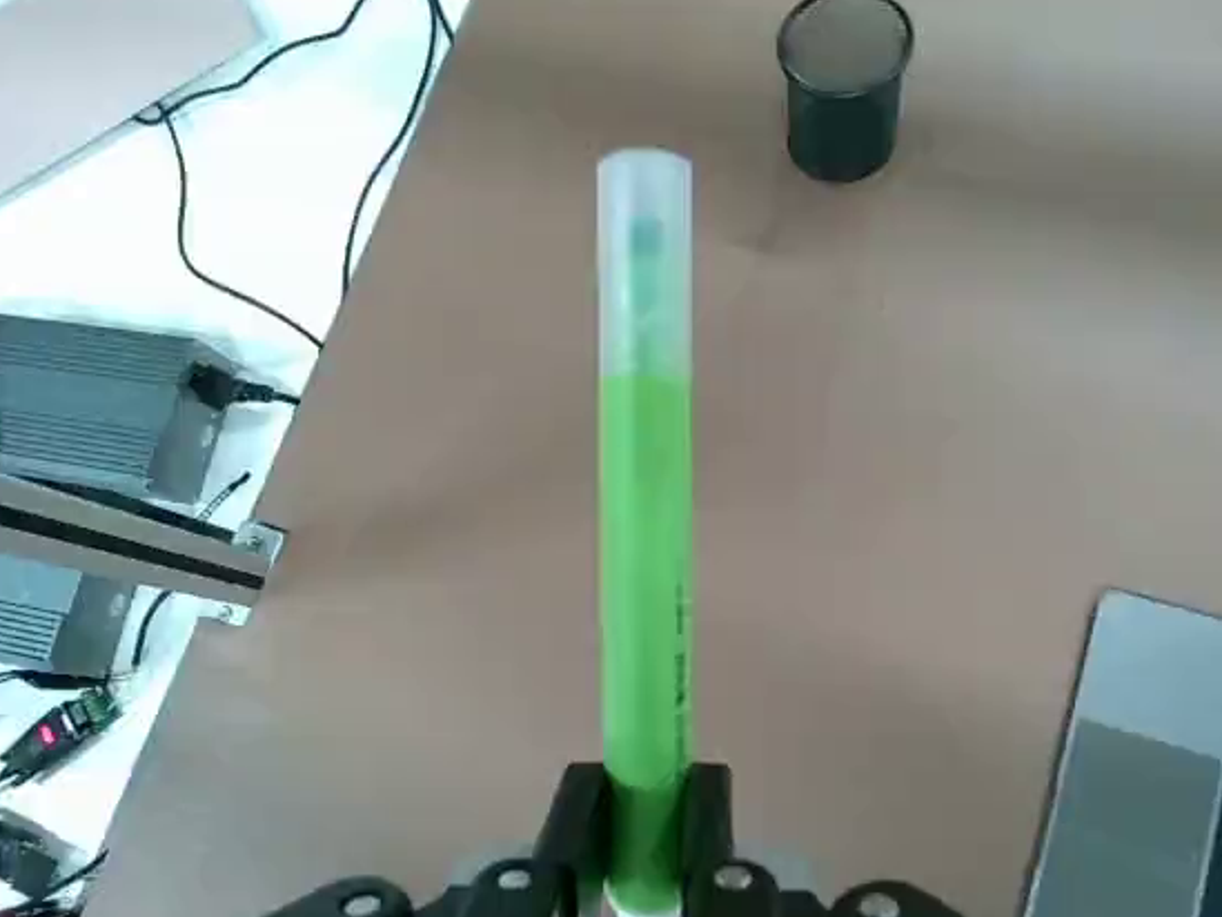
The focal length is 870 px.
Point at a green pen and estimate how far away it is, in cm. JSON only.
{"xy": [644, 185], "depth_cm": 13.6}
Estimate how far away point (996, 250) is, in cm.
61.3
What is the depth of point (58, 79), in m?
0.785
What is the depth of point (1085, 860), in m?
0.519
